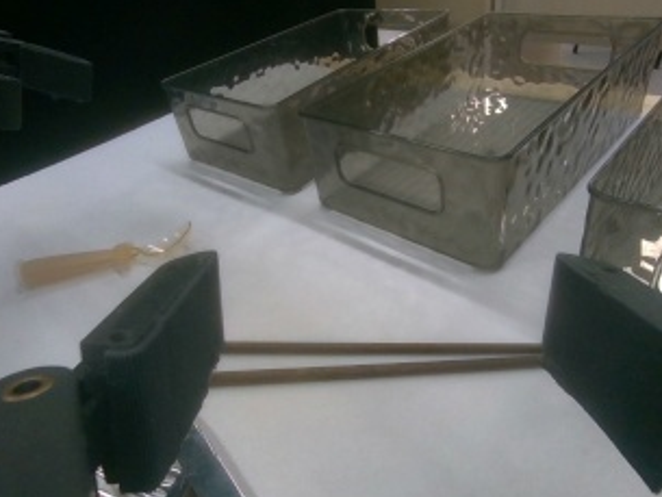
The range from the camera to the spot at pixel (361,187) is 32 cm.
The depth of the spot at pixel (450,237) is 28 cm.
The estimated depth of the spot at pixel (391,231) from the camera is 32 cm.
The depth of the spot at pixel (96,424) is 7 cm.
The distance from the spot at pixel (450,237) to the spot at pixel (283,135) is 15 cm.
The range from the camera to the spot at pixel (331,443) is 21 cm.
